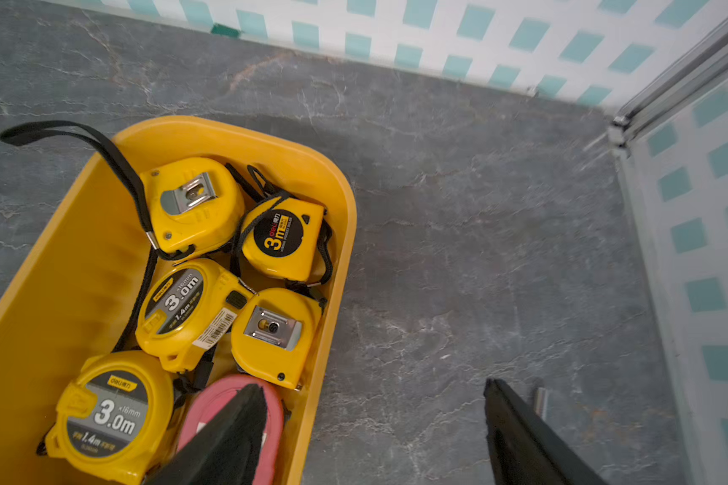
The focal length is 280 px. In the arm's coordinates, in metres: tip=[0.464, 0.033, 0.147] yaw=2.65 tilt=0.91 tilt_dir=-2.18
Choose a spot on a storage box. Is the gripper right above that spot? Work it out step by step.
Storage box: pixel (61, 271)
Going straight down, the gripper lands at: (348, 397)
Error right in the image ≈ -0.175 m
Error up in the image ≈ 0.062 m
Image right, in the arm's axes = (cos(yaw), sin(yaw)) = (cos(2.65), sin(2.65)) = (-0.882, 0.472)
Image up, in the arm's axes = (-sin(yaw), cos(yaw)) = (-0.472, -0.882)
Move = error right × image right + error up × image up = -0.175 × (-0.882, 0.472) + 0.062 × (-0.472, -0.882) = (0.125, -0.137) m
New position = tip + move = (0.464, 0.033) + (0.125, -0.137) = (0.589, -0.104) m
Distance to move = √(0.125² + (-0.137)²) = 0.185 m
Lined up (within 0.02 m)? 0.185 ≥ 0.02, so no
